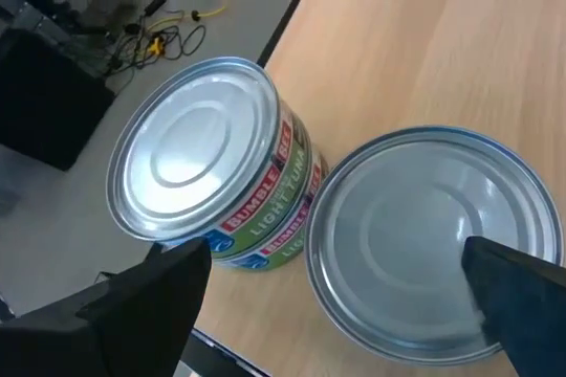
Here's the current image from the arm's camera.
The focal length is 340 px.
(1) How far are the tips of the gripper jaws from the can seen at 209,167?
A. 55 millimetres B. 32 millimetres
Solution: A
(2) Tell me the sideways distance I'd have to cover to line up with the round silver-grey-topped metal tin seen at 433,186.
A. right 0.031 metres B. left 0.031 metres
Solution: A
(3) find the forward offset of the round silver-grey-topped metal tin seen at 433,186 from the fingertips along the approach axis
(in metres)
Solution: 0.011 metres
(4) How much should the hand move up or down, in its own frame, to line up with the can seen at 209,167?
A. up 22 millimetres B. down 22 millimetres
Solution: A
